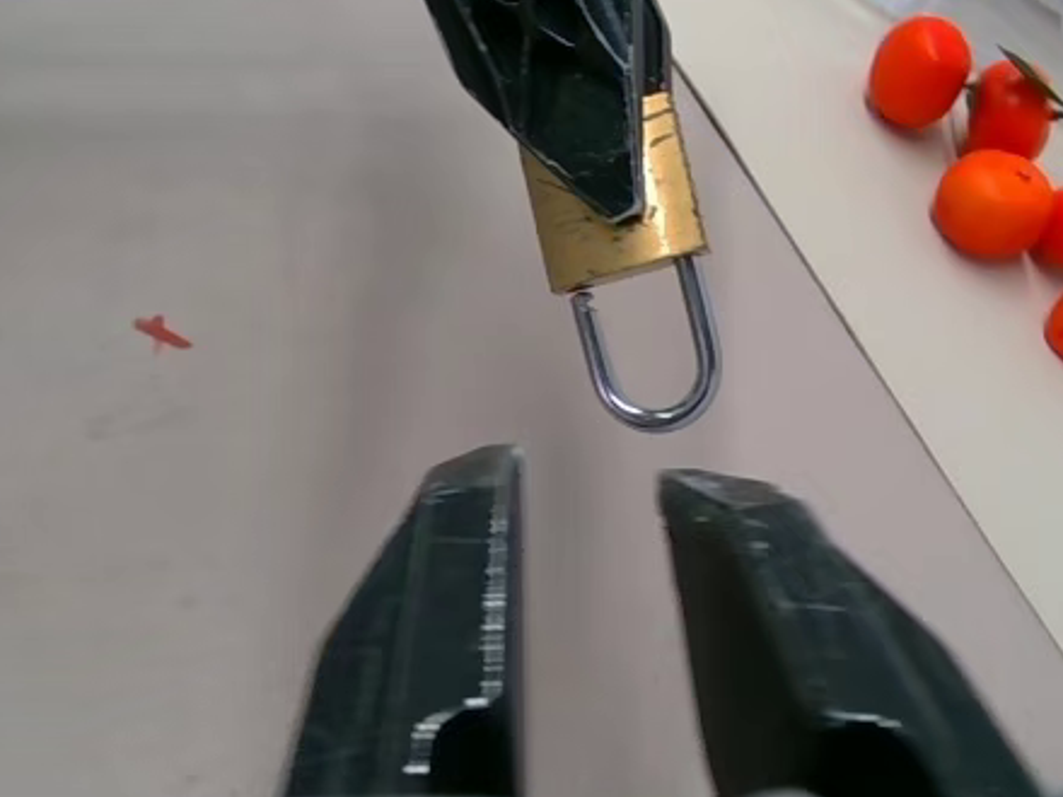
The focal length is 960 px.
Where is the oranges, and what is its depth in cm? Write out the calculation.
Pixel: (996, 196)
Edge pixels: (941, 183), (1043, 228)
Apparent size = √((1043 - 941)² + (228 - 183)²) = 111 px
Physical size ≈ 4.0 cm
Distance = focal length · physical size / apparent size = 960 · 4.0 / 111 = 34.6 cm
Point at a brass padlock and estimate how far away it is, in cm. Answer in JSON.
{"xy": [610, 259], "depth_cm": 13.0}
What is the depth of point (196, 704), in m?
0.204
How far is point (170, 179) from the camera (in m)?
0.269
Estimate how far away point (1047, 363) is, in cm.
34.6
